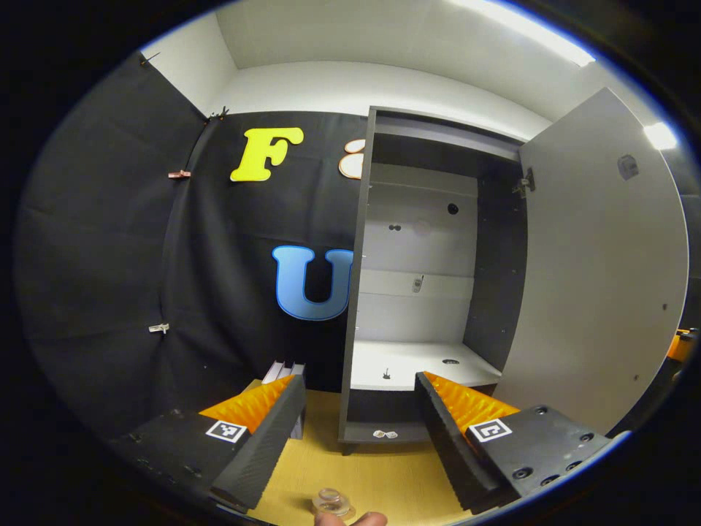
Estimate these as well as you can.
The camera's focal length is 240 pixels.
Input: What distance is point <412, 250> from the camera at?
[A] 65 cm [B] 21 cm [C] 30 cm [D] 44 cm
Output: [A] 65 cm
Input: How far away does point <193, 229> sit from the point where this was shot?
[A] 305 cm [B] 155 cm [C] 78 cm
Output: [C] 78 cm
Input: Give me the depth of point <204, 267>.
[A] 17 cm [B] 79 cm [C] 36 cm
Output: [B] 79 cm
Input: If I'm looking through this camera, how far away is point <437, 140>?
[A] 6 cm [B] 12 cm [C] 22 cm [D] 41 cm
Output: [D] 41 cm
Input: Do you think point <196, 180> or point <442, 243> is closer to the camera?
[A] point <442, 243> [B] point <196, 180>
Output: [A] point <442, 243>
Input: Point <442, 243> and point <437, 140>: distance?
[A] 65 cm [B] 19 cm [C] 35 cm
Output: [C] 35 cm
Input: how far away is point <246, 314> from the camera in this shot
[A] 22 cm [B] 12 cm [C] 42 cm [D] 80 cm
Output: [D] 80 cm
